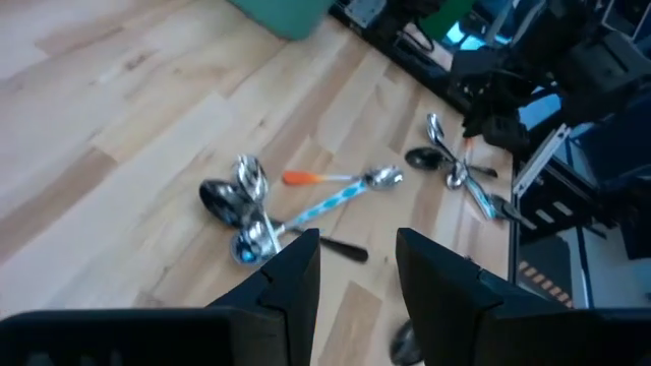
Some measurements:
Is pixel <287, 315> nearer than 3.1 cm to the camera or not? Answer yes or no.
No.
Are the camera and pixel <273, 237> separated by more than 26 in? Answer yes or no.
No.
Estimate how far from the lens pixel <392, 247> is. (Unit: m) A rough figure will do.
About 0.42 m.
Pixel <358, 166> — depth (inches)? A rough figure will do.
About 18 in.
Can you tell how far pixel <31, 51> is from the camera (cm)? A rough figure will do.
About 33 cm.
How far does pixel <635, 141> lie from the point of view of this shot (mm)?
About 2593 mm.
